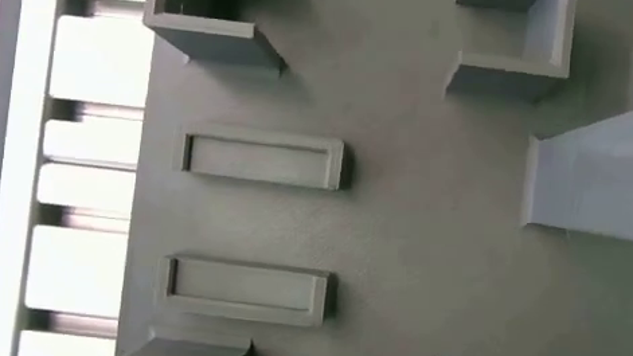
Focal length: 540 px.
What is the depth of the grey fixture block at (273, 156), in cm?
18.6
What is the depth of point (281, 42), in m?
0.193
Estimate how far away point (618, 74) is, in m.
0.196
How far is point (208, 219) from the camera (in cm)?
19.2
